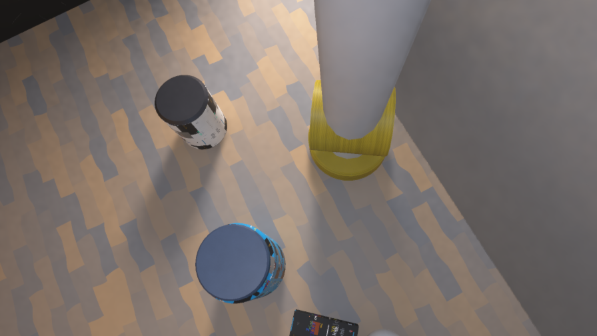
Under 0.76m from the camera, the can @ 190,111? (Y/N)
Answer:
Y
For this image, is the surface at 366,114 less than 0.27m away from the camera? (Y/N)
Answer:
N
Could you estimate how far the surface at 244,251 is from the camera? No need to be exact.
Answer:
0.43m
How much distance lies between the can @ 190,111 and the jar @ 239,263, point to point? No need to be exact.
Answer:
0.21m
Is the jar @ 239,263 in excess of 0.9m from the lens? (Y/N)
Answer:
N
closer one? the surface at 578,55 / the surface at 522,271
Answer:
the surface at 578,55
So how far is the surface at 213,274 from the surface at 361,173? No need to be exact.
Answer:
0.25m
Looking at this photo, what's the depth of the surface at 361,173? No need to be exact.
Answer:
0.55m
